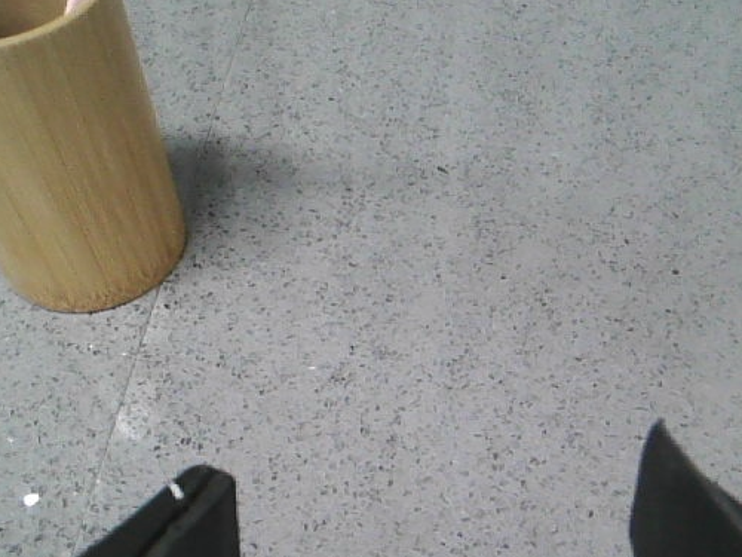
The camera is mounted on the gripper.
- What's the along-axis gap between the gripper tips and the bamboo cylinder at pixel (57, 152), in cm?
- Still 15.2 cm.
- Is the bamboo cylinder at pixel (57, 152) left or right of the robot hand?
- Left.
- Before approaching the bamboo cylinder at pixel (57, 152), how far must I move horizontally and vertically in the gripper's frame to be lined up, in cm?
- Go 12.5 cm to the left and 3.4 cm up.
